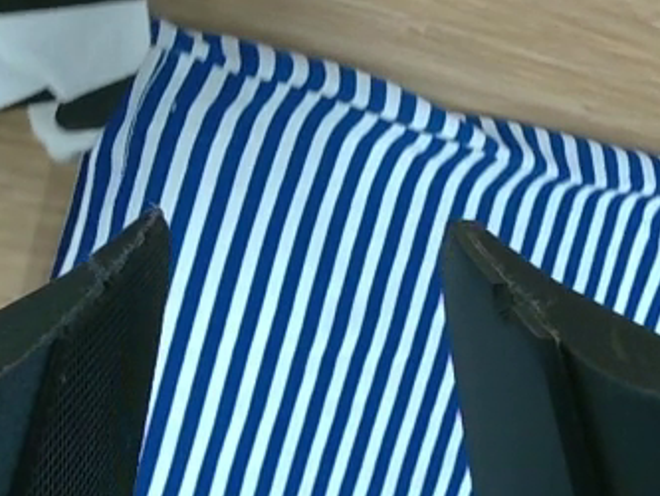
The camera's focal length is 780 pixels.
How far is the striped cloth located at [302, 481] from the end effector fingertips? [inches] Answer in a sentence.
The Euclidean distance from the gripper fingertips to the striped cloth located at [302, 481] is 5in.

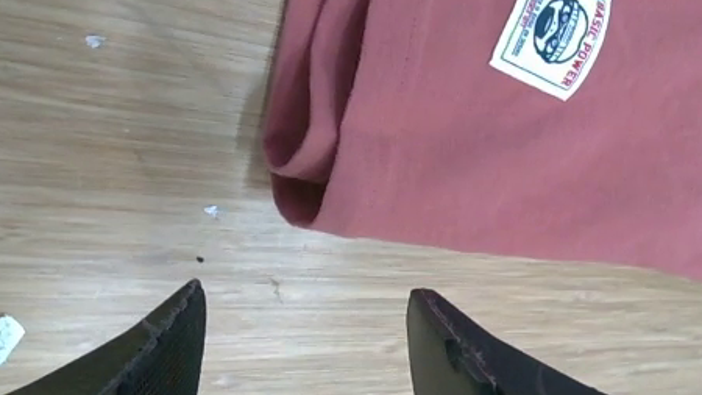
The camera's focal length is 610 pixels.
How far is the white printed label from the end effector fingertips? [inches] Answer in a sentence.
The Euclidean distance from the gripper fingertips to the white printed label is 5in.

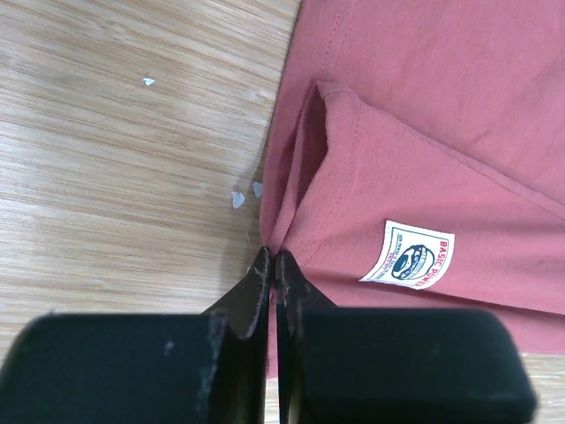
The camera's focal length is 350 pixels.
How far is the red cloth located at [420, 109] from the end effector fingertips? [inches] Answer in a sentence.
The Euclidean distance from the gripper fingertips to the red cloth is 4in.

